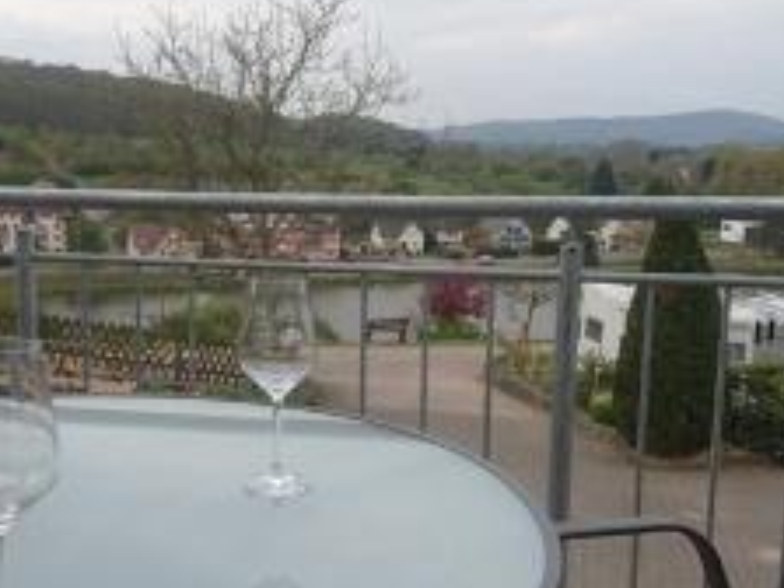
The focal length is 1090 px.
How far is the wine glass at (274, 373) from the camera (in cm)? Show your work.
Edges: (274, 275), (274, 500)
Physical size ≈ 30.5 cm
Size in pixels = 500 - 275 = 225 px
Depth = focal length * physical size / size in pixels = 1090 * 30.5 / 225 = 147.8 cm
